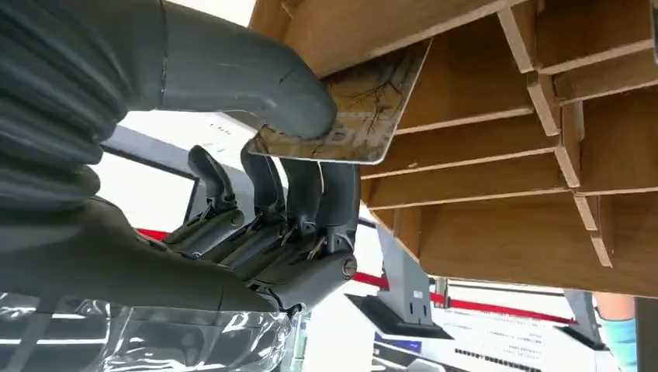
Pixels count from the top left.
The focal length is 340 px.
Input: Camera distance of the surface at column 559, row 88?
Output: About 11.2 centimeters from the camera.
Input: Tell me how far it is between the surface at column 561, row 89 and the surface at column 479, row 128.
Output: ~3.1 centimeters
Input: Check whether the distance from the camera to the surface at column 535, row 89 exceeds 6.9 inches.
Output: no
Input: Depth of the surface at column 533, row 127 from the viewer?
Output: Close to 12.2 centimeters.
